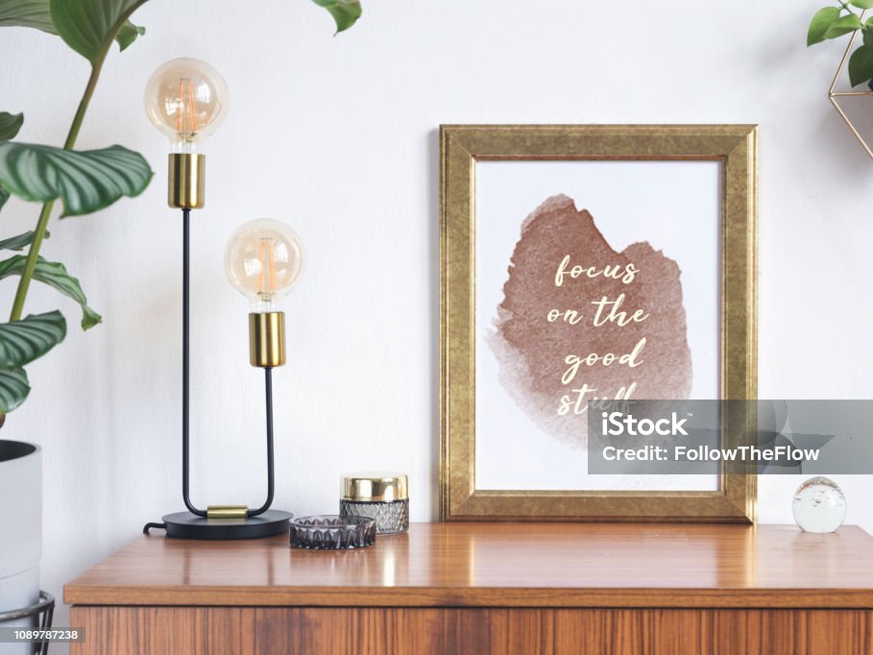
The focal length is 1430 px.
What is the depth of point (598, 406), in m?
1.517
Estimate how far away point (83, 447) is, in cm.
152.5
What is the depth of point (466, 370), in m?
1.509
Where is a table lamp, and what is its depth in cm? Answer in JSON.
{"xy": [246, 268], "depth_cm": 141.4}
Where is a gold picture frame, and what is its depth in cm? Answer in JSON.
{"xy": [463, 311], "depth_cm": 150.9}
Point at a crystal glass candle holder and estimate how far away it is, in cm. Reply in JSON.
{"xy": [331, 532], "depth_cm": 136.0}
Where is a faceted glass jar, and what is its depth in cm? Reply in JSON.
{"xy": [377, 499], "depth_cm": 142.6}
